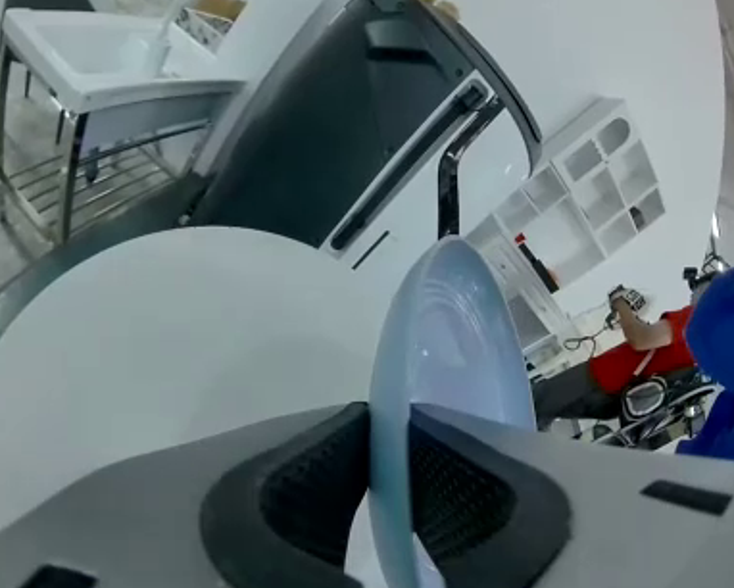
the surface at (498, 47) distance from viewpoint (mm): 1309
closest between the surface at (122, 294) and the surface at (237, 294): surface at (122, 294)
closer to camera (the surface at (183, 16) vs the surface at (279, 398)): surface at (279, 398)
